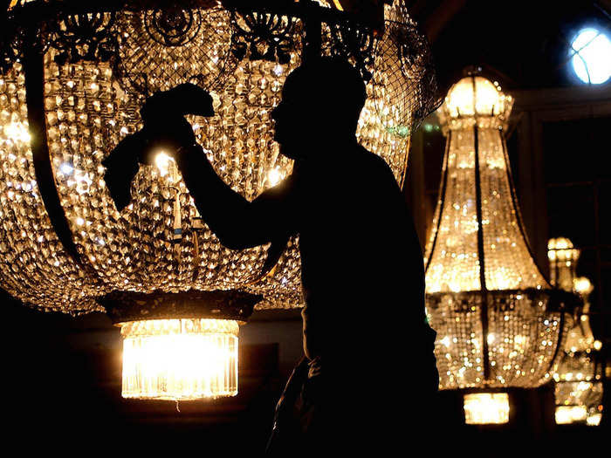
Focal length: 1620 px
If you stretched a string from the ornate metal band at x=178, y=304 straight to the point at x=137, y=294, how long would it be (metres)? 0.11
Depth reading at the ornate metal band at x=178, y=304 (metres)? 4.16
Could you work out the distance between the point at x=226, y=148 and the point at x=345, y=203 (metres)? 0.32
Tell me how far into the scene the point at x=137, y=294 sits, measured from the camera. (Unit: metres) 4.16
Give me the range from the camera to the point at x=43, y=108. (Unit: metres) 3.98
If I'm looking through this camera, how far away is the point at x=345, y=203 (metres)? 3.88
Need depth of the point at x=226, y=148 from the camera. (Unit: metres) 3.94
